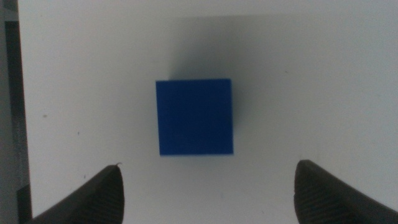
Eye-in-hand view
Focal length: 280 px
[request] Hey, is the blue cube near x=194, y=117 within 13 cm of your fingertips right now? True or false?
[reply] True.
